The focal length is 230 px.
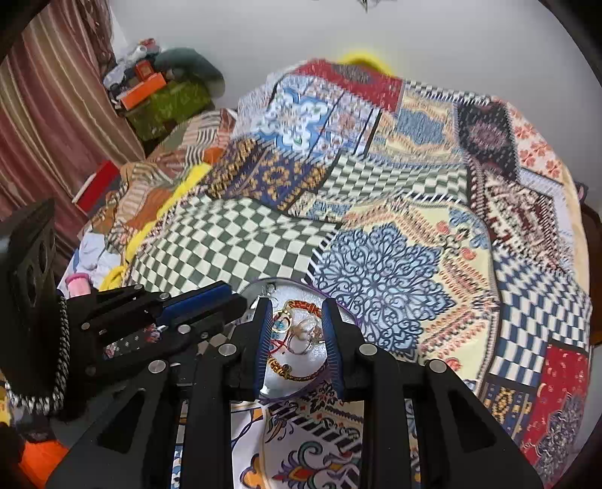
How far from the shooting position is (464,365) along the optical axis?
11.2 cm

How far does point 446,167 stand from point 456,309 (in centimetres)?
22.1

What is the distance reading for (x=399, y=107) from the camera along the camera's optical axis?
0.398 metres

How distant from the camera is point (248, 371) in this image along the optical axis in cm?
7.0

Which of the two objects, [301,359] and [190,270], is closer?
[301,359]

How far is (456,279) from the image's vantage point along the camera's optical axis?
16.3 centimetres

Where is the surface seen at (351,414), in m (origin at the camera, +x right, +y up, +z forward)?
(0.039, -0.112, 0.124)

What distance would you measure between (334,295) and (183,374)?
0.494ft

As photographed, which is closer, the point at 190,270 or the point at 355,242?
the point at 355,242

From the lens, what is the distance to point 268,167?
35.6 centimetres

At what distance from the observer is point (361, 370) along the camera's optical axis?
7.1cm

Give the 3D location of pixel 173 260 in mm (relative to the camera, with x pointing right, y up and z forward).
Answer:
(-144, -15, 251)

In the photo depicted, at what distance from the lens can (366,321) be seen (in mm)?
179

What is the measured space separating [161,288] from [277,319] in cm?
15.7

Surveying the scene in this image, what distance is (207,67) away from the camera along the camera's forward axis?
103.3 centimetres

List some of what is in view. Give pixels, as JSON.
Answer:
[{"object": "striped curtain", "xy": [49, 124]}]

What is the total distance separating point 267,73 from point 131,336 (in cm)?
143.0

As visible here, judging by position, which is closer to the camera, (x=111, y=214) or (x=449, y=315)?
(x=449, y=315)
